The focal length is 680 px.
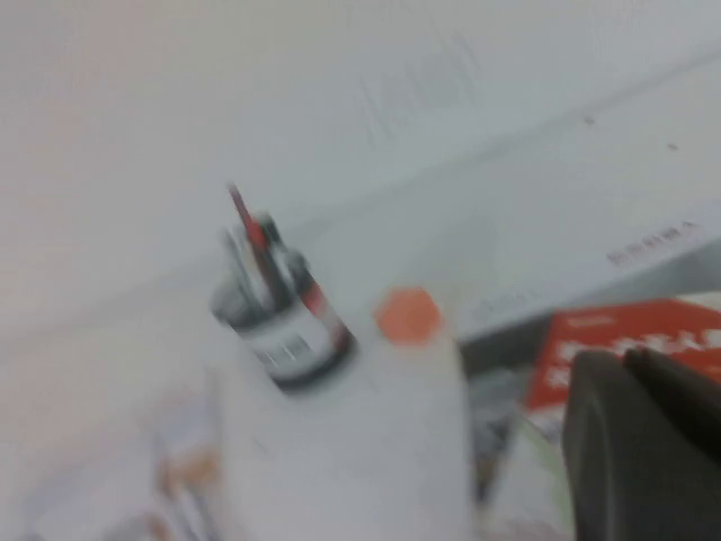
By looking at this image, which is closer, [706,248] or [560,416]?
[560,416]

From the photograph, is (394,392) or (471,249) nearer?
(394,392)

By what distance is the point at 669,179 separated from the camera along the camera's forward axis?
56.8cm

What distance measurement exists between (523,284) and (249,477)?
27.0 centimetres

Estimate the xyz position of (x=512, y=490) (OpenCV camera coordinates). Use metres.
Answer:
(0.090, 0.120, 0.385)

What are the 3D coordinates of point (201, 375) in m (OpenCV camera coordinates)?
(-0.161, 0.105, 0.731)

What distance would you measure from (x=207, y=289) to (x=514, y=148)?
441 millimetres

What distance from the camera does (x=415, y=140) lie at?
31.87 inches

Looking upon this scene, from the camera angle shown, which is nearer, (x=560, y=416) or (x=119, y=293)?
(x=560, y=416)

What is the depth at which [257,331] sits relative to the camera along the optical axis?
0.558 metres

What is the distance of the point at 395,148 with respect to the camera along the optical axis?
818mm

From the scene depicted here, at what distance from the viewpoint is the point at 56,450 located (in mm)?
761

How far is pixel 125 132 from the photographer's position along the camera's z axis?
2.754 feet

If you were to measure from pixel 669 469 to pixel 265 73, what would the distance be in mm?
759

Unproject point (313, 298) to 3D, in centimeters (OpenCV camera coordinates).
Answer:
(-3.2, 1.7, 56.9)

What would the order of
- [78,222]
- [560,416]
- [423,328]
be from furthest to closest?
[78,222], [423,328], [560,416]

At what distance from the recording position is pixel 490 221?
67.3cm

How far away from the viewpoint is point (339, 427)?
1.756 feet

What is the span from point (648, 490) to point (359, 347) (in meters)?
0.542

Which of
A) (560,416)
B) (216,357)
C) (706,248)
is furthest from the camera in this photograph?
(216,357)

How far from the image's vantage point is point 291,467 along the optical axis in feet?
1.727

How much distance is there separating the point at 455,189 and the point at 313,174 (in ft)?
0.609

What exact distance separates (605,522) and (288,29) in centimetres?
72.8
